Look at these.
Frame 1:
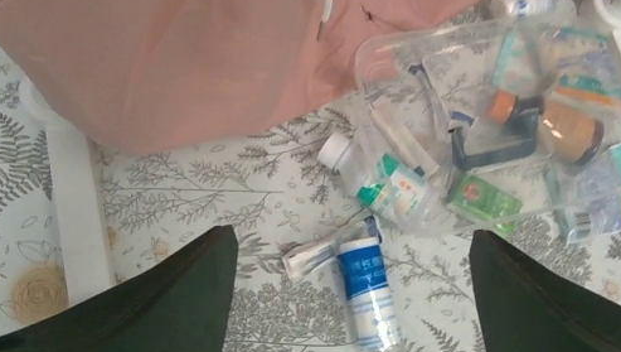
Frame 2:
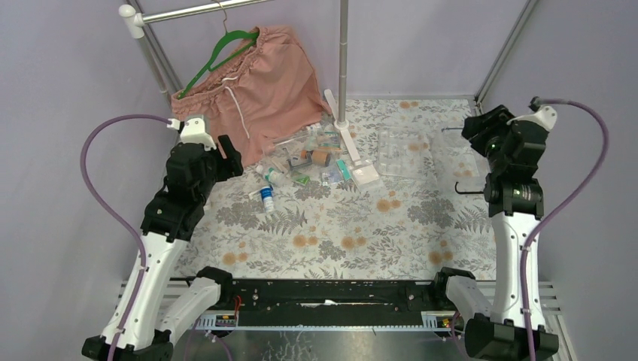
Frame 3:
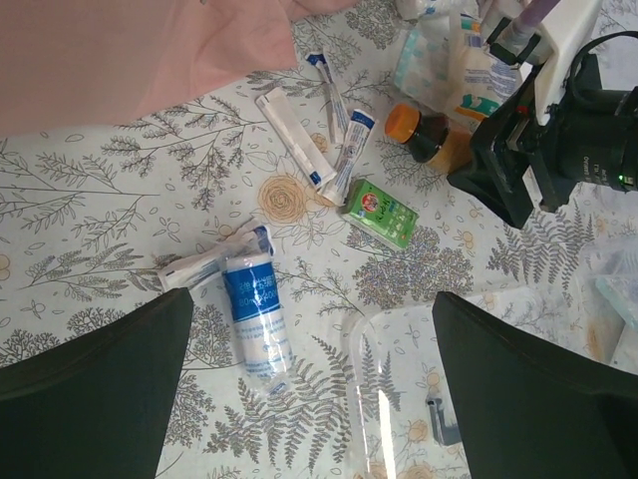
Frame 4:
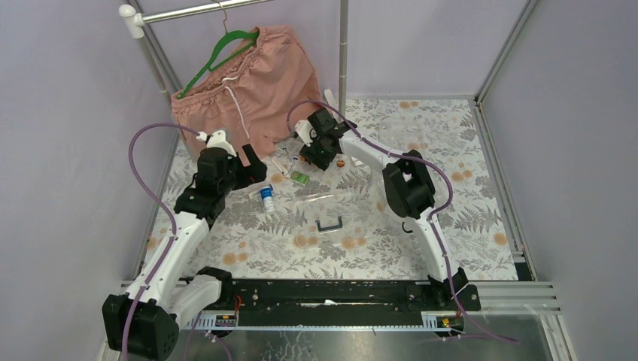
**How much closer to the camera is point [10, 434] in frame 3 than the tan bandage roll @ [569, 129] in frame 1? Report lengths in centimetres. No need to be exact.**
39 cm

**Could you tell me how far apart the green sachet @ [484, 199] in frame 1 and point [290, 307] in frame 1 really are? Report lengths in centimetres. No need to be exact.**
18 cm

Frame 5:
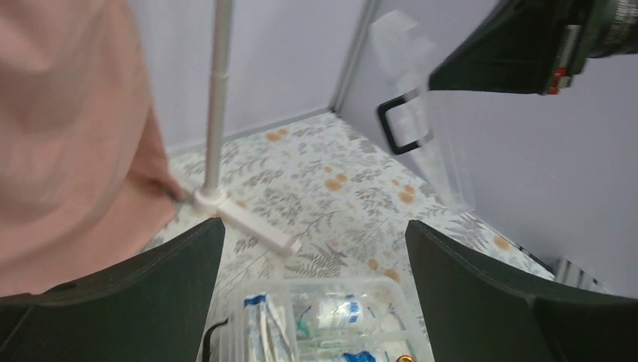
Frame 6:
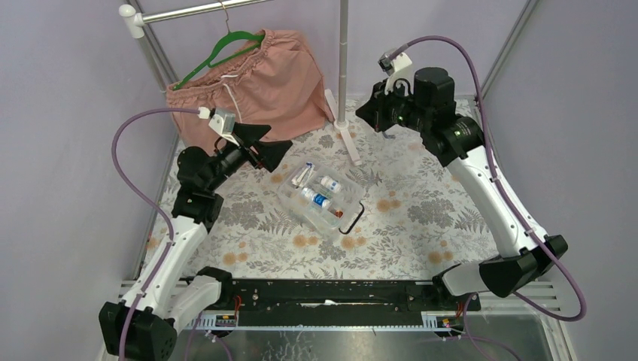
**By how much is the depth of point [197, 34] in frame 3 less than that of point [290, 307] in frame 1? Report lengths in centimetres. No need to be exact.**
14 cm

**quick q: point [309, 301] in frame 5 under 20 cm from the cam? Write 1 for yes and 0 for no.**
0

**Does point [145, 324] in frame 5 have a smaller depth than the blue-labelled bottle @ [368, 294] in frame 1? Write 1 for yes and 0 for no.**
1

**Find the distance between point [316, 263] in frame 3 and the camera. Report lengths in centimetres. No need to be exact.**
34 cm

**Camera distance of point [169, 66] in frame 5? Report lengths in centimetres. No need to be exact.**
56 cm

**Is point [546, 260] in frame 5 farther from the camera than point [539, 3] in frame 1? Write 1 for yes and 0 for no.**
1

